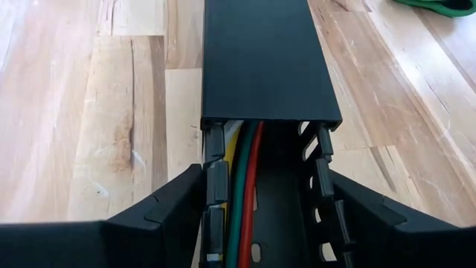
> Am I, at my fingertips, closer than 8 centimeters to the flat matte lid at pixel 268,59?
Yes.
